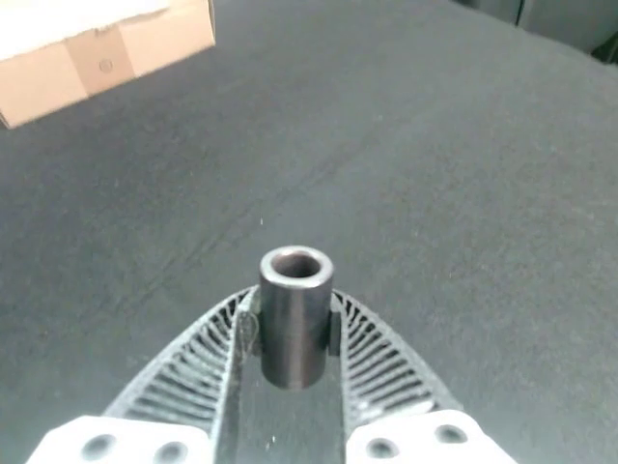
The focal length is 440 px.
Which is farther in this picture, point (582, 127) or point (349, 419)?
point (582, 127)

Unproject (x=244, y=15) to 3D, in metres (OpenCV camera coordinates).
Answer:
(-0.061, -0.212, 0.446)

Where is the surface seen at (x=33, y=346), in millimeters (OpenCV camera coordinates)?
(-142, 64, 230)

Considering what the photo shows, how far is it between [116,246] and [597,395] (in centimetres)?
27.3

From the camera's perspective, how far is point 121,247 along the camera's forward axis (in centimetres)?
26.9

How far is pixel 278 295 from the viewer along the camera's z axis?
112 mm

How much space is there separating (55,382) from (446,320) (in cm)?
20.3

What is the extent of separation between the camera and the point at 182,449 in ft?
0.241

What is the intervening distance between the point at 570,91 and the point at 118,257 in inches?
14.61

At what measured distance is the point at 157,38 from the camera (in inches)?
14.19

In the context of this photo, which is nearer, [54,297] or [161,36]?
[54,297]

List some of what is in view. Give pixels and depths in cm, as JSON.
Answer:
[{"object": "upright grey sleeve", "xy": [292, 301], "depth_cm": 11.2}]

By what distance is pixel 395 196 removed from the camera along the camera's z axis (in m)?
0.293

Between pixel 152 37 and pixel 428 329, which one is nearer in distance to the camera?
pixel 428 329

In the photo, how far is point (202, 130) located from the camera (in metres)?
0.337

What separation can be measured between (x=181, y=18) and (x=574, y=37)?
706 millimetres

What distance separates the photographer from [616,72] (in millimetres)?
383

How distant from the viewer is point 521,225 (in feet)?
0.907
